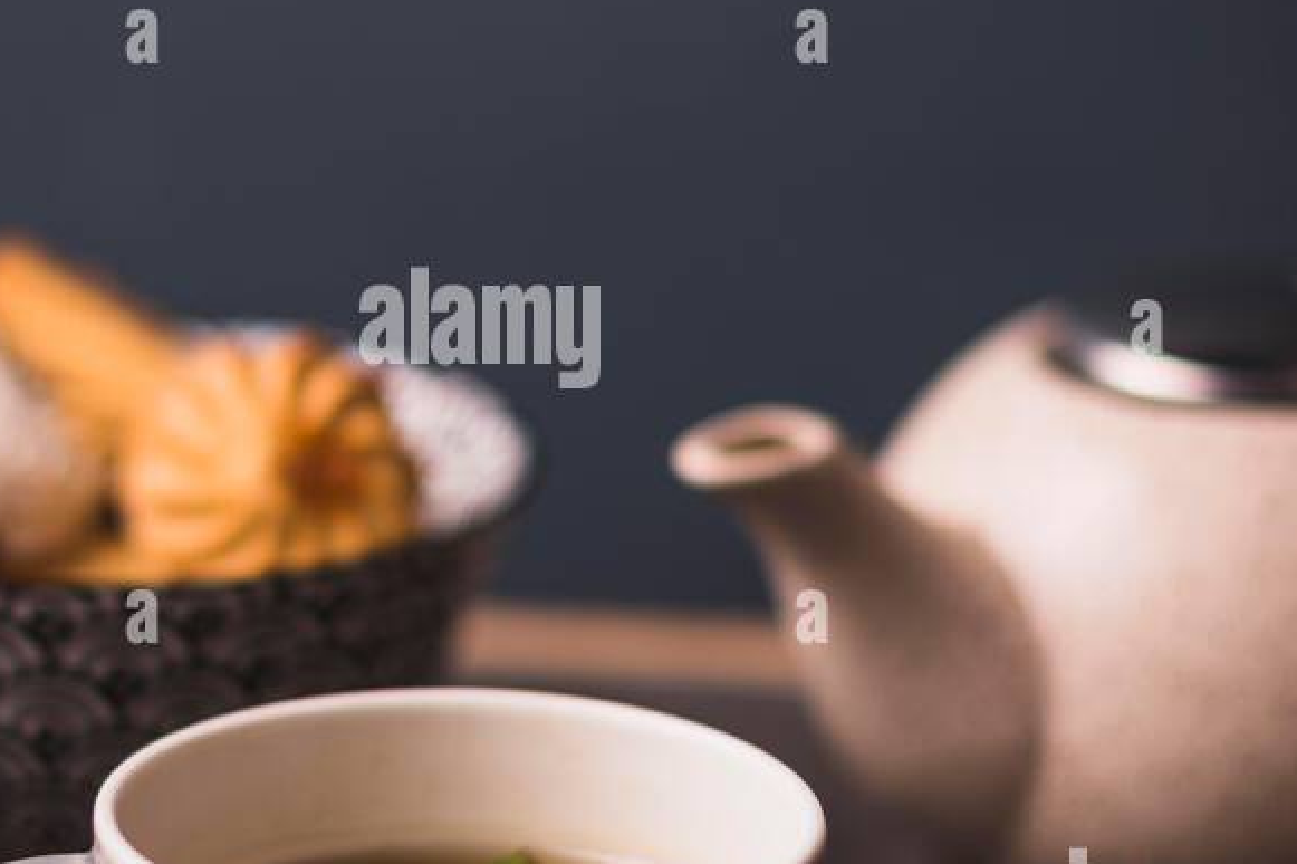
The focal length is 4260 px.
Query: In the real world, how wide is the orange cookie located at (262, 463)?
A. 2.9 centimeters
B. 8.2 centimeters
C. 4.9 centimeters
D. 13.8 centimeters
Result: C. 4.9 centimeters
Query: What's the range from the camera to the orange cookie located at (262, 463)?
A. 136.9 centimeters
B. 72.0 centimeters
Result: B. 72.0 centimeters
